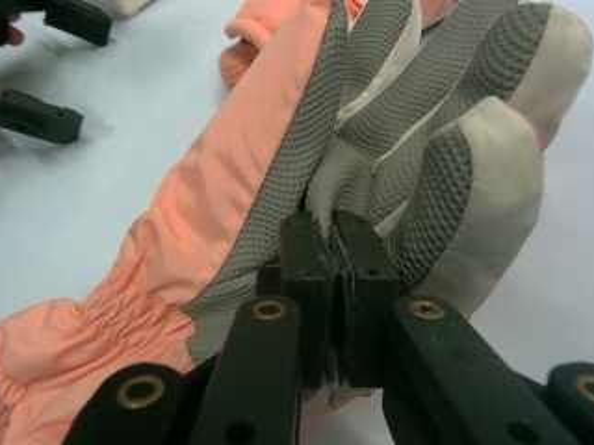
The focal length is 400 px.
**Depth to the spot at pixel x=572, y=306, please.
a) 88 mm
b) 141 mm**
b

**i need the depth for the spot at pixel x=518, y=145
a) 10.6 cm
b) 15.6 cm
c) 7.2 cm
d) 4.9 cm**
c

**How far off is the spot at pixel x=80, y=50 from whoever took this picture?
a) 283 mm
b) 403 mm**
a

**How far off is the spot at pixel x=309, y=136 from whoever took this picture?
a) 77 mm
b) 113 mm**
b

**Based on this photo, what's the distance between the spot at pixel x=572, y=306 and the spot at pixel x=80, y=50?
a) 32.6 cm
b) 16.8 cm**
a

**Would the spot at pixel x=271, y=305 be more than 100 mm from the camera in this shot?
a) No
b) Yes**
a

